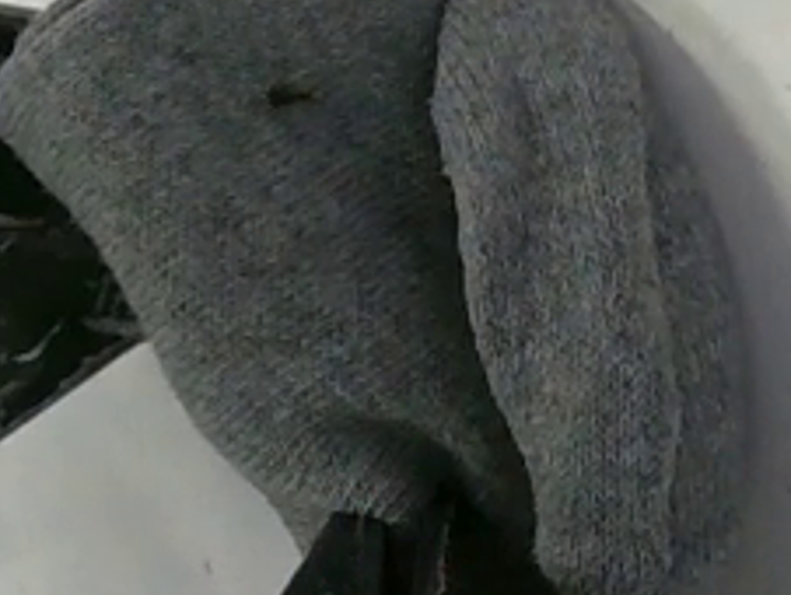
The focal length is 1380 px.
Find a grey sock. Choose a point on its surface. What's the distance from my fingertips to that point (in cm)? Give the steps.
Where the fingertips would meet: at (413, 532), depth: about 14.9 cm
Grey sock: at (383, 330), depth: about 13.7 cm
Ahead = object depth - fingertip depth = 13.7 - 14.9 = -1.2 cm
Right of the fingertips: about -0.3 cm
Down from the fingertips: about -2.1 cm
Distance = sqrt(ahead^2 + right^2 + down^2) = sqrt((-1.2)^2 + (-0.3)^2 + (-2.1)^2) = 2.4 cm
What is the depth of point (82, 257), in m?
0.139
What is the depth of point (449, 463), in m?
0.141
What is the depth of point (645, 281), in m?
0.126
